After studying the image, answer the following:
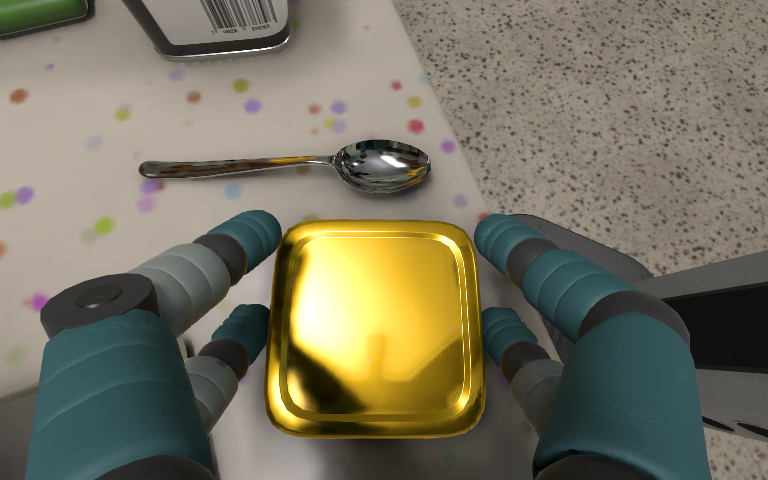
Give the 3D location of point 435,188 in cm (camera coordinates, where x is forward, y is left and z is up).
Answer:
(17.6, -2.5, 2.5)

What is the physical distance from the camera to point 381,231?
0.447 feet

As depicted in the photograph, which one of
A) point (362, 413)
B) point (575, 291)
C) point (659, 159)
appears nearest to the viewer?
point (575, 291)

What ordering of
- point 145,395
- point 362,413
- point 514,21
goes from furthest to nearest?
1. point 514,21
2. point 362,413
3. point 145,395

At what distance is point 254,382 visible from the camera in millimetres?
149

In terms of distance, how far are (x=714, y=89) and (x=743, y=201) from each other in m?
0.425

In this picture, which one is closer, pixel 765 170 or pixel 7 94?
pixel 7 94

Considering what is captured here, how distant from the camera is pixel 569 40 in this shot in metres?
1.301

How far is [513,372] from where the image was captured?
112mm

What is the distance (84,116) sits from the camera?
182 mm

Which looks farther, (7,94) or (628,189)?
(628,189)

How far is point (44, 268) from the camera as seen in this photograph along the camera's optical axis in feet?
0.523

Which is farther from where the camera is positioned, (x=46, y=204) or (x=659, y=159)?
(x=659, y=159)

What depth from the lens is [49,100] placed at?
7.23 inches

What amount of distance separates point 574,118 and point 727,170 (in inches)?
20.22

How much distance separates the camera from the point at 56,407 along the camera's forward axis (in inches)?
1.86

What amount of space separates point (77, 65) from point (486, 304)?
0.799ft

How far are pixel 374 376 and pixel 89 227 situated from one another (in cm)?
14.9

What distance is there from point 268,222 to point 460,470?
12.1cm

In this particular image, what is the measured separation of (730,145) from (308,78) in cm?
157.9

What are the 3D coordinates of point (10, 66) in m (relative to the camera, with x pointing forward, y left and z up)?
(0.189, 0.197, 0.092)

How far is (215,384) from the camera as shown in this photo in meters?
0.100

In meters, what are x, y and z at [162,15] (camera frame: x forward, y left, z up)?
(0.166, 0.103, 0.104)
